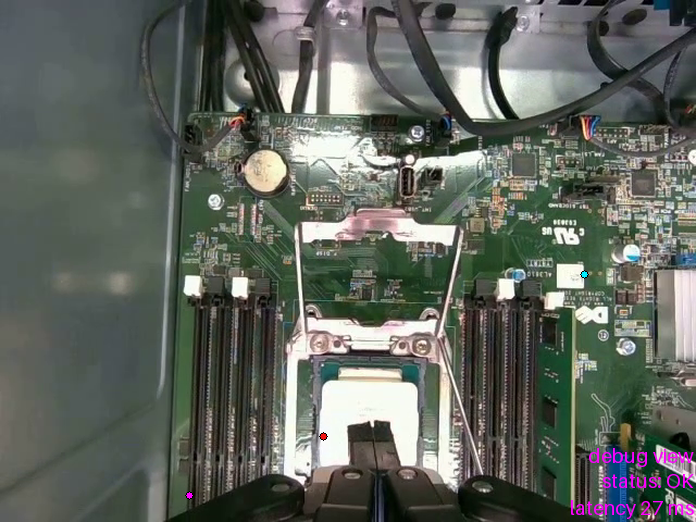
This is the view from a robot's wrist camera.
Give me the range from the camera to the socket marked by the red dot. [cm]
Roughly 19.0 cm

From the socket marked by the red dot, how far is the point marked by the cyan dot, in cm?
Roughly 14.3 cm

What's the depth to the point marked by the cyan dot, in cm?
Roughly 20.3 cm

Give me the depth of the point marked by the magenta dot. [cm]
Roughly 19.4 cm

